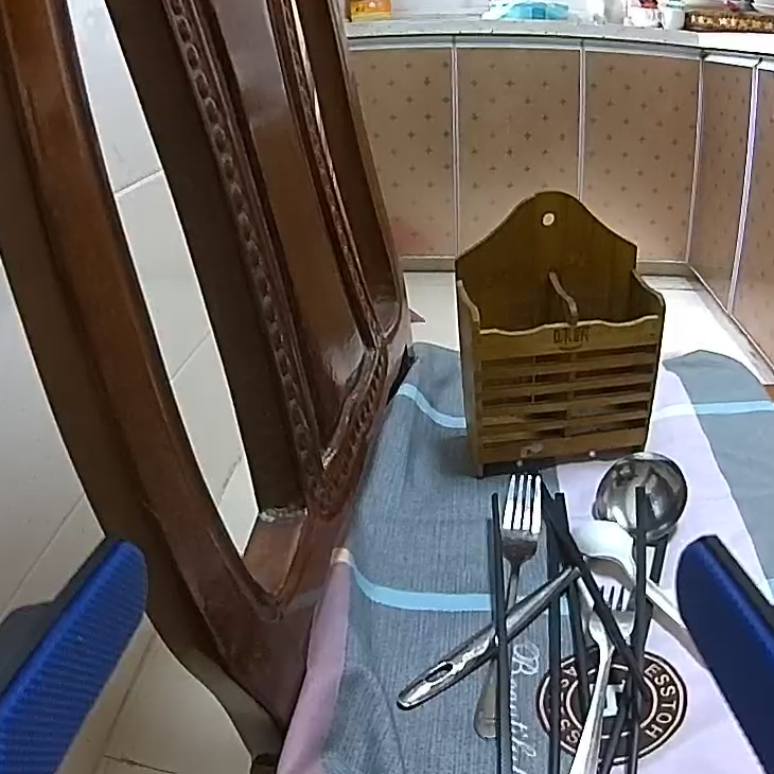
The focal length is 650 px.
(1) So how long's the slatted holder at (558, 382), in cm? Just the number.
Solution: 19.4
